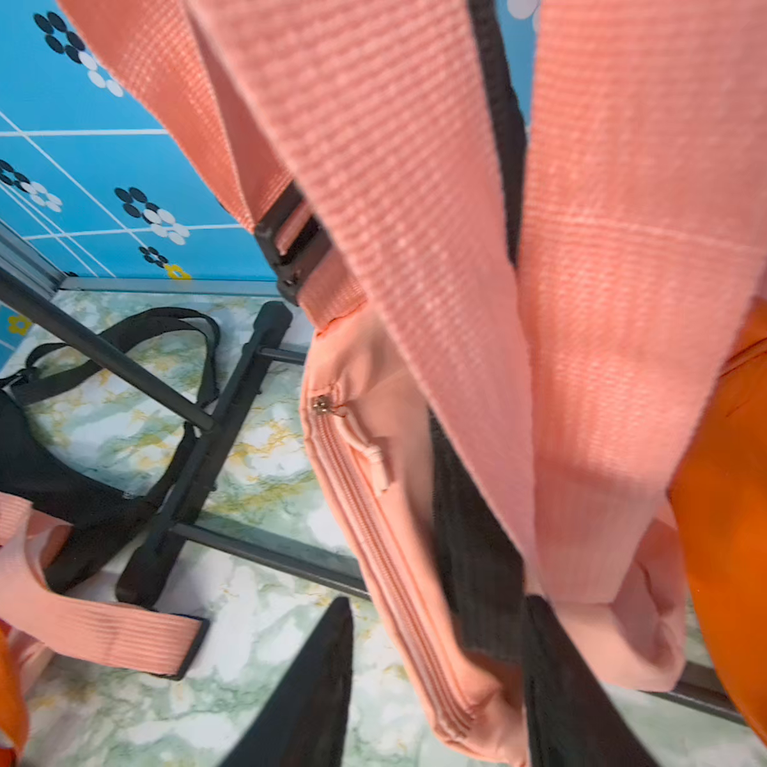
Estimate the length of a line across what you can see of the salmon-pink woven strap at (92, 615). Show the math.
Physical size ≈ 15.7 cm
Edge pixels: (1, 548), (172, 674)
Size in the image = √((172 − 1)² + (674 − 548)²) = 212 px
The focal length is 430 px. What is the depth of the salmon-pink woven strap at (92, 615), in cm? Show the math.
Depth = focal length × physical size ÷ size in the image = 430 × 15.7 ÷ 212 = 31.8 cm
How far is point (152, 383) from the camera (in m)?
0.374
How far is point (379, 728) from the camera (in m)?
0.309
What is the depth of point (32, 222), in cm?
58.4
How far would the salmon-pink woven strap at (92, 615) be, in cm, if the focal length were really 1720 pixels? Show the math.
Depth = focal length × physical size ÷ size in the image = 1720 × 15.7 ÷ 212 = 127.4 cm
